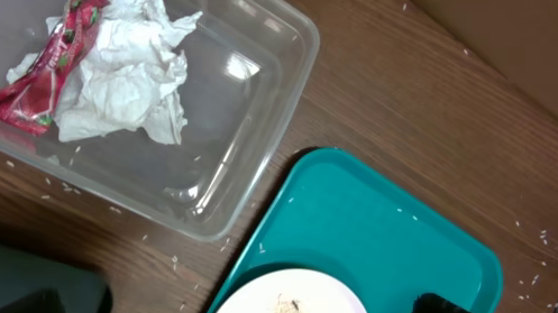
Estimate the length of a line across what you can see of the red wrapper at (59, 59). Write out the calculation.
Real size ≈ 12.9 cm
Endpoints: (8, 123), (108, 0)
Apparent size = √((108 − 8)² + (123 − 0)²) = 159 px
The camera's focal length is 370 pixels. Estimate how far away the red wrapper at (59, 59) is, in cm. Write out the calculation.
Depth = focal length × real size ÷ apparent size = 370 × 12.9 ÷ 159 = 30.0 cm
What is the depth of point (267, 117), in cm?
36.1
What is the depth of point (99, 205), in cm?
34.2
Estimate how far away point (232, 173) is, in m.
0.362
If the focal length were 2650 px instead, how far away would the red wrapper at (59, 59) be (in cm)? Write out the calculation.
Depth = focal length × real size ÷ apparent size = 2650 × 12.9 ÷ 159 = 215.0 cm
